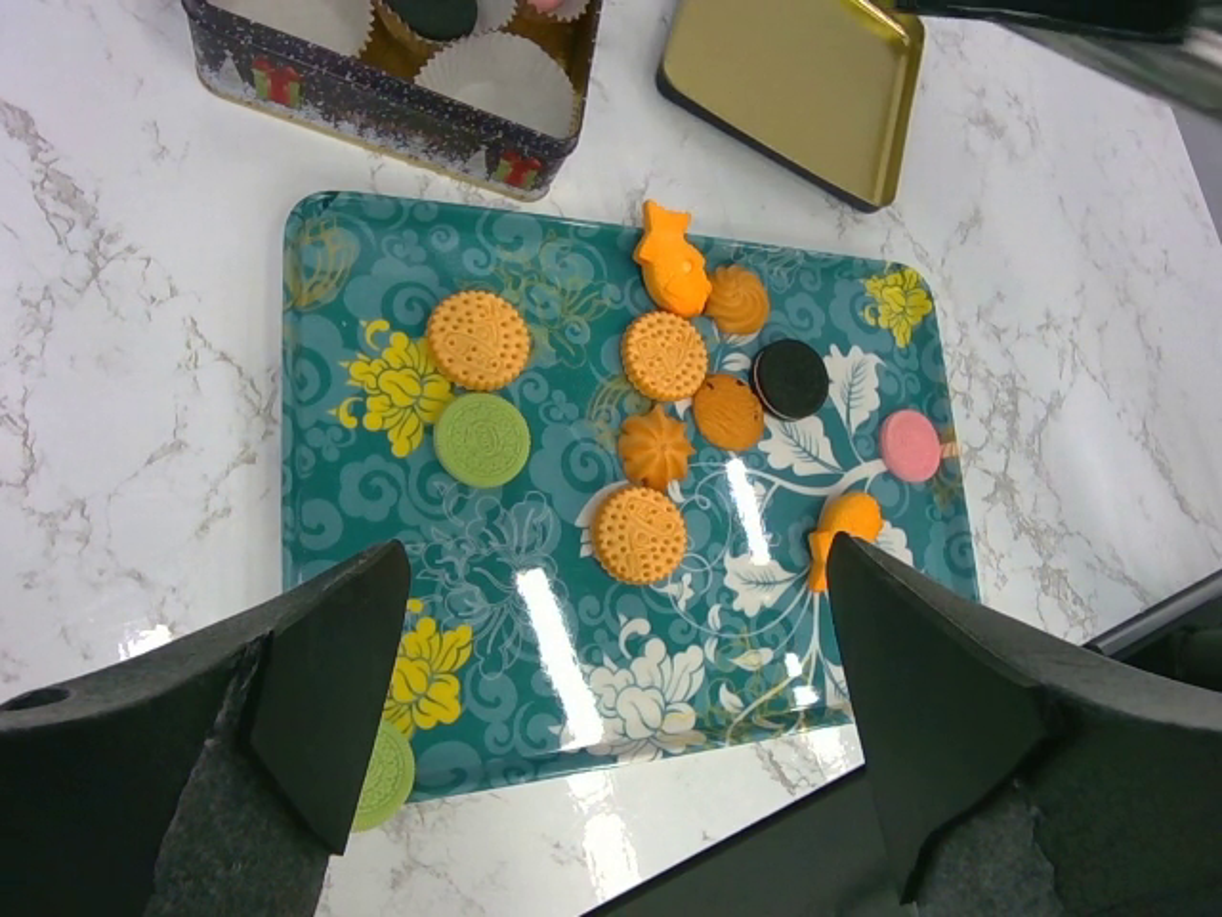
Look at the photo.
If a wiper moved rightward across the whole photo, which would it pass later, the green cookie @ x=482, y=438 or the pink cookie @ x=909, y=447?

The pink cookie.

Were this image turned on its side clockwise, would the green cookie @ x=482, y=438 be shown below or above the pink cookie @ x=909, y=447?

Above.

